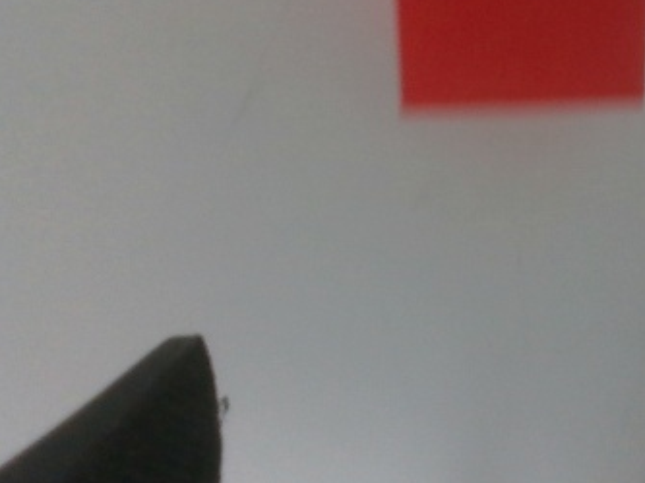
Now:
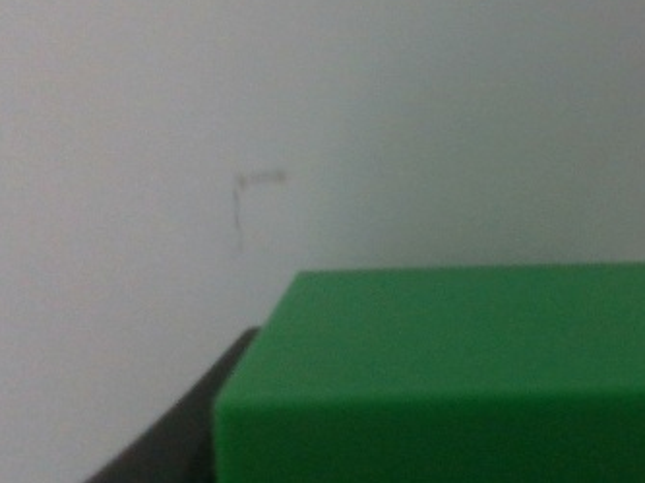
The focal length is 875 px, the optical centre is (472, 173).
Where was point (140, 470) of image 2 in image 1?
on the gripper
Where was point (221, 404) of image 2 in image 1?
on the gripper
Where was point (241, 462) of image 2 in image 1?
on the gripper
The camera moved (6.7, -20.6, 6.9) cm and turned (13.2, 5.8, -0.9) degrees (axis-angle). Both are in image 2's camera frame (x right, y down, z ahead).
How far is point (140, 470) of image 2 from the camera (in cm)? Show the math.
Same point in image 1: it moves with the camera, so can't triangulate
Estimated depth ≈ 8.2 cm
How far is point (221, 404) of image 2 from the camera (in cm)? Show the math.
Same point in image 1: it moves with the camera, so can't triangulate
Estimated depth ≈ 8.5 cm
